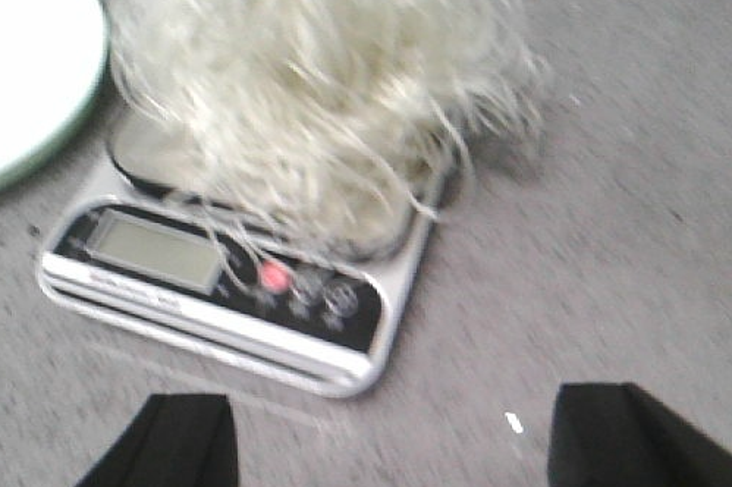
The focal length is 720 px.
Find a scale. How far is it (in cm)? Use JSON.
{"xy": [135, 261], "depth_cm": 30.5}
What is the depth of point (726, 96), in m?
0.403
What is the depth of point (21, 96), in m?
0.368
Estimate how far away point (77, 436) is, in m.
0.287
